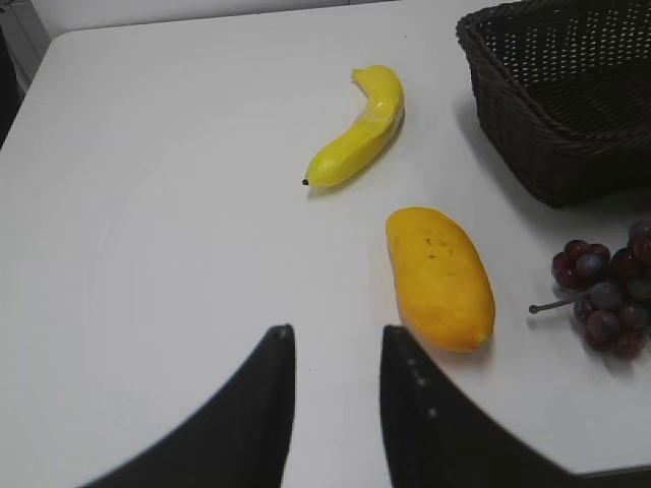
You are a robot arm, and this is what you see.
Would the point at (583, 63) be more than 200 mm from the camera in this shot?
yes
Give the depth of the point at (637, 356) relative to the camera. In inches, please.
~13.4 in
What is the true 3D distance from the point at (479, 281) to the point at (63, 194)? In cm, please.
~35.9 cm
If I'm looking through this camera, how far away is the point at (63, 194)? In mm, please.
~446 mm
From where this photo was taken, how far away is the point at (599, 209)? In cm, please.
~42.0 cm
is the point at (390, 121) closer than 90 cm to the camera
yes
